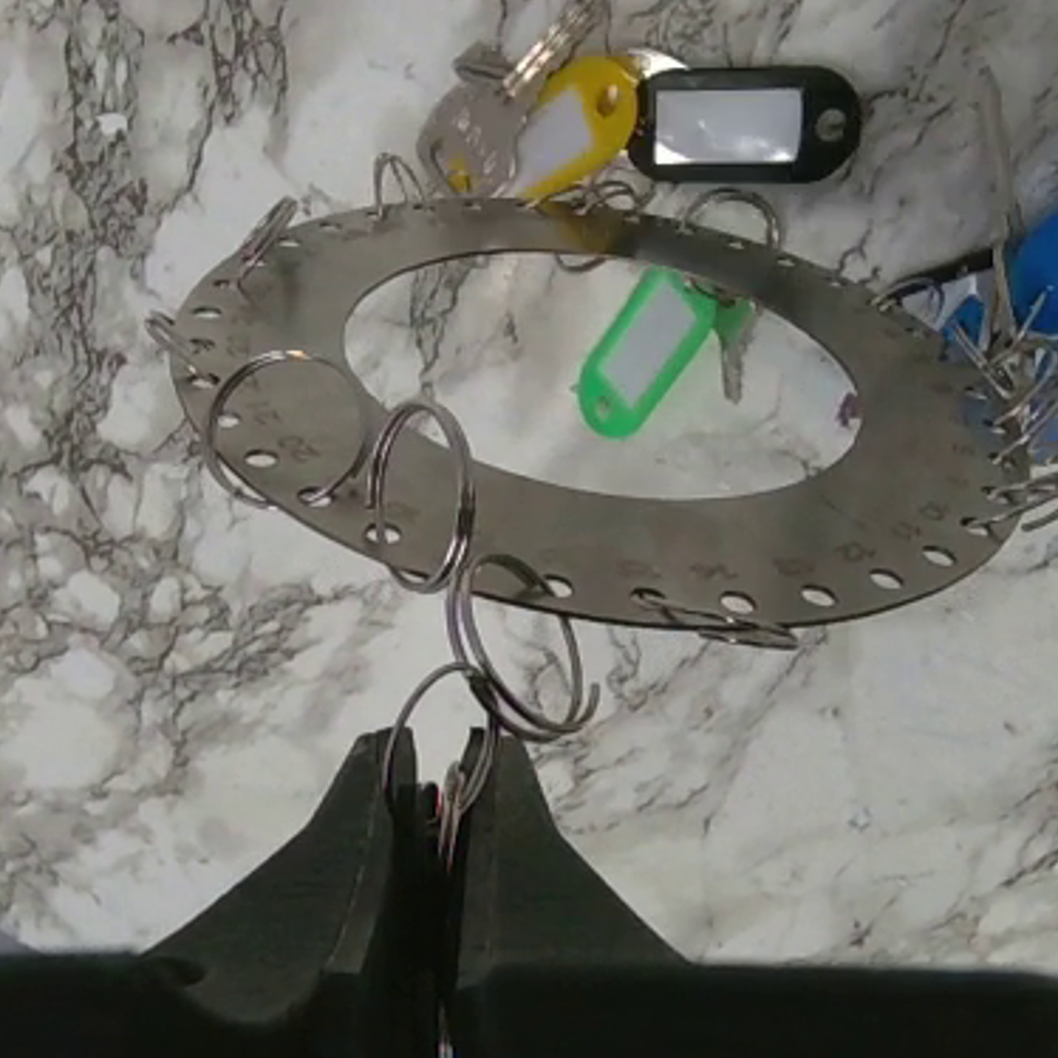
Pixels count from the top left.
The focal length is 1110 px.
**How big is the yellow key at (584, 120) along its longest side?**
3.1 centimetres

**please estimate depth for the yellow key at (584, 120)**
23.5 centimetres

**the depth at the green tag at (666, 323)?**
26.4 centimetres

